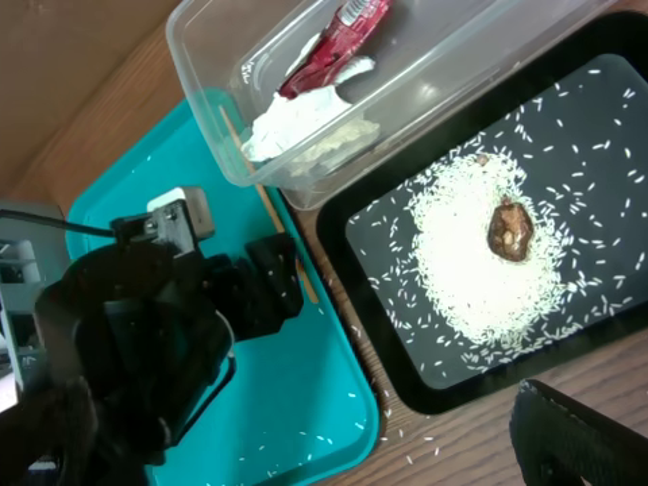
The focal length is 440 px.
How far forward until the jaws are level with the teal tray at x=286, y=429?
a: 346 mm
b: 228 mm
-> b
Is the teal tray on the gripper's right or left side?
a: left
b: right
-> a
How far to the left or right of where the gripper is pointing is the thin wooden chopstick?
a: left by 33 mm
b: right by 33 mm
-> a
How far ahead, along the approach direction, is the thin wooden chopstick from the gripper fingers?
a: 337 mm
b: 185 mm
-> a
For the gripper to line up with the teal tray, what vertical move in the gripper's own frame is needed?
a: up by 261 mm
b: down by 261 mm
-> b
